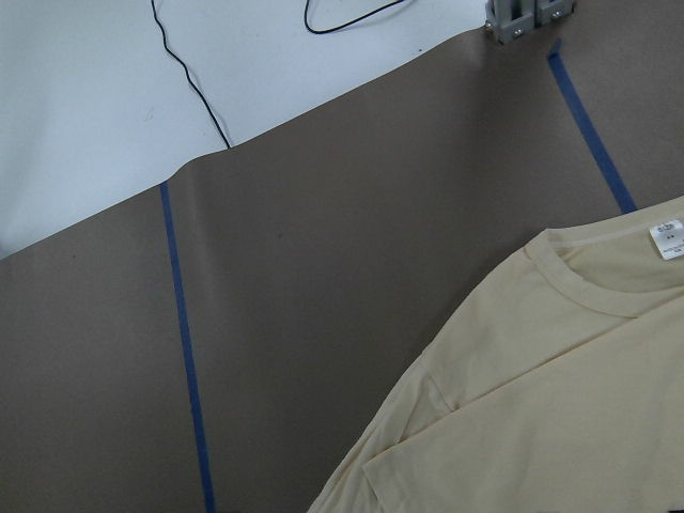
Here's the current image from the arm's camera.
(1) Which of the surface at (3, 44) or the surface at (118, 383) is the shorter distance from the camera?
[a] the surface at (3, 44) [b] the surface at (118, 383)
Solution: b
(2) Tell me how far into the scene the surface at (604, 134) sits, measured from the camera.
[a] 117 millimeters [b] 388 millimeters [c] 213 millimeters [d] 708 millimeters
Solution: b
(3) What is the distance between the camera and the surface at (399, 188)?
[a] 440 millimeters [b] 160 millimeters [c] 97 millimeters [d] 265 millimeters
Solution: a
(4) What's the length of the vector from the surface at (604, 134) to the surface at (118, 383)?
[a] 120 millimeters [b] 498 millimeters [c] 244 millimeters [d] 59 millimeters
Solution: b
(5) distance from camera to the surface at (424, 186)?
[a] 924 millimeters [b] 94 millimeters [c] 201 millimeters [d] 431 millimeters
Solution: d
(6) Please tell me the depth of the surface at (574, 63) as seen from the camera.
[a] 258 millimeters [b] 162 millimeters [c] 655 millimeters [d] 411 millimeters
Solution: d
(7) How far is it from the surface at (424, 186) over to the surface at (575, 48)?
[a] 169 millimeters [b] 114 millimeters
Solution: a
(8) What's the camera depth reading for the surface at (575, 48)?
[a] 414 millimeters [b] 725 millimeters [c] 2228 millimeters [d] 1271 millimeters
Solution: a
